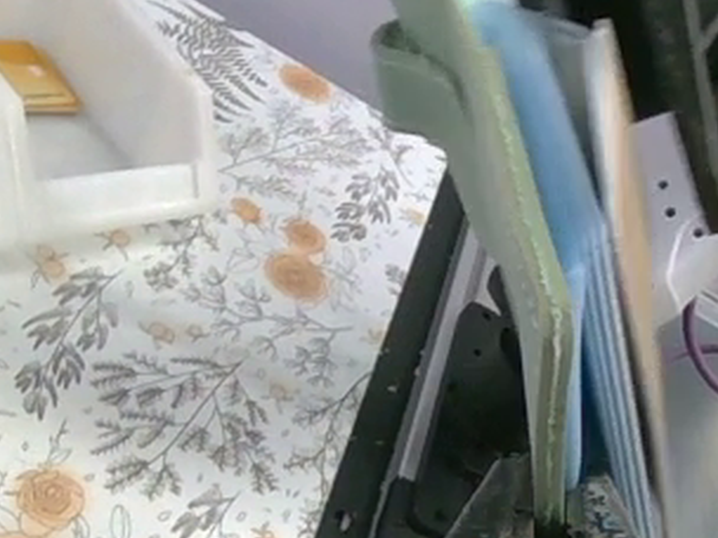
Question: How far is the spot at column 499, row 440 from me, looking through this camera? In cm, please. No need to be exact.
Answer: 58

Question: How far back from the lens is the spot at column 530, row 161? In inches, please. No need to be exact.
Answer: 5

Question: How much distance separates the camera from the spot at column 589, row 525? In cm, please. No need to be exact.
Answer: 11

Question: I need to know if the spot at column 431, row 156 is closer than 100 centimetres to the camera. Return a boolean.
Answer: true

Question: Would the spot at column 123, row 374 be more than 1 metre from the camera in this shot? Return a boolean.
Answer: false

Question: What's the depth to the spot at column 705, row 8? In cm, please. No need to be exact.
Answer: 22

